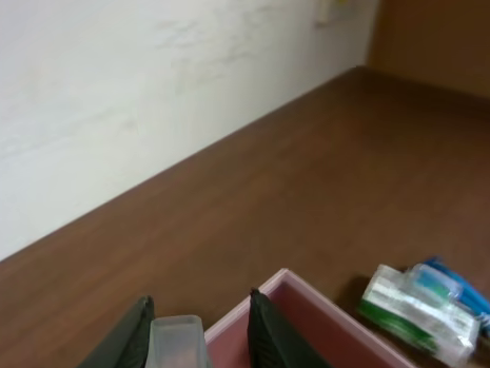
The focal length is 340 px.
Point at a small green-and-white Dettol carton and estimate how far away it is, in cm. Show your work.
Location: (434, 326)
Opposite edges: (406, 341), (430, 302)
Span in pixels = sqrt((430 - 406)**2 + (341 - 302)**2) = 46 px
Actual span ~ 4.1 cm
Distance from the camera = focal length * actual span / span in pixels = 340 * 4.1 / 46 = 30.3 cm
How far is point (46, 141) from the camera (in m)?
0.380
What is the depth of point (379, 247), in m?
0.400
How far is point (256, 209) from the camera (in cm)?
46.0
